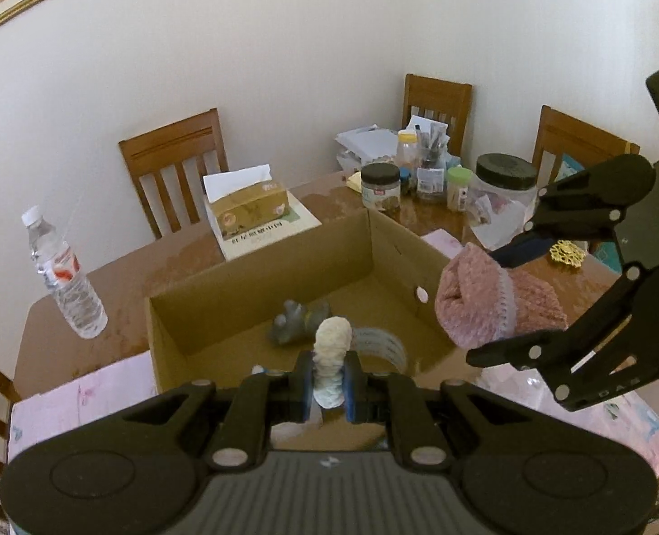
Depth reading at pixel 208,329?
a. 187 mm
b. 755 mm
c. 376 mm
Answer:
c
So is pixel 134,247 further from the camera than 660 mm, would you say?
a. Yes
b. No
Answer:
a
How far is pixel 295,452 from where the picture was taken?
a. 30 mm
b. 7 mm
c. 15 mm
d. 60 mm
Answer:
d
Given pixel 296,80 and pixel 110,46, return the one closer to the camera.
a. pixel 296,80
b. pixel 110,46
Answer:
b
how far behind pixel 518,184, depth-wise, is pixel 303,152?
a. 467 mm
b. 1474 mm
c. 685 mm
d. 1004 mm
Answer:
d
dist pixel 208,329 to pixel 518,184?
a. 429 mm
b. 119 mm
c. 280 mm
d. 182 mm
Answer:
a
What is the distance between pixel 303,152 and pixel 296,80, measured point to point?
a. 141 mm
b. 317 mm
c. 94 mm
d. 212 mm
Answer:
b
